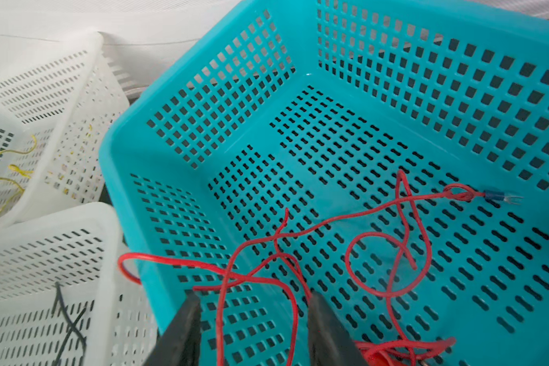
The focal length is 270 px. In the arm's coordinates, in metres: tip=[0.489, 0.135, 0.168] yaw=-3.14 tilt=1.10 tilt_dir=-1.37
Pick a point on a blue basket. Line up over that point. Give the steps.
Blue basket: at (350, 78)
Going straight down, the gripper lands at: (319, 337)
Gap right in the image ≈ 0.067 m
Gap up in the image ≈ 0.225 m
Image right, in the arm's axes = (cos(yaw), sin(yaw)) = (cos(-3.14), sin(-3.14)) = (-1.000, -0.002)
Image up, in the arm's axes = (-sin(yaw), cos(yaw)) = (0.002, -1.000)
Move = gap right × image right + gap up × image up = 0.067 × (-1.000, -0.002) + 0.225 × (0.002, -1.000) = (-0.067, -0.225) m
Target = tip + move = (0.489, 0.135) + (-0.067, -0.225) = (0.422, -0.090) m
Length of the move = √((-0.067)² + (-0.225)²) = 0.235 m
Lined up already (within 0.02 m)? 0.235 ≥ 0.02, so no
